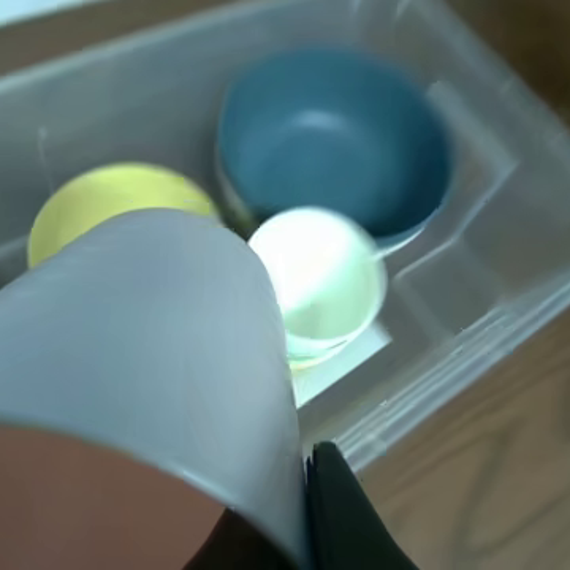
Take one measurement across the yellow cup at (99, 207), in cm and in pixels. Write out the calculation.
Physical size ≈ 10.2 cm
Edges: (34, 225), (192, 183)
Size in the image = √((192 - 34)² + (225 - 183)²) = 163 px
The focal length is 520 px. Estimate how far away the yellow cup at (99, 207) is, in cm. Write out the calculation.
Depth = focal length · physical size / size in the image = 520 · 10.2 / 163 = 32.5 cm
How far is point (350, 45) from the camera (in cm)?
41.0
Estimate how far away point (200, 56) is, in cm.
33.9
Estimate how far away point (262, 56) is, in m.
0.373
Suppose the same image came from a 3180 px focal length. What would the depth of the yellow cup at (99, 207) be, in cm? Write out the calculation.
Depth = focal length · physical size / size in the image = 3180 · 10.2 / 163 = 199.0 cm
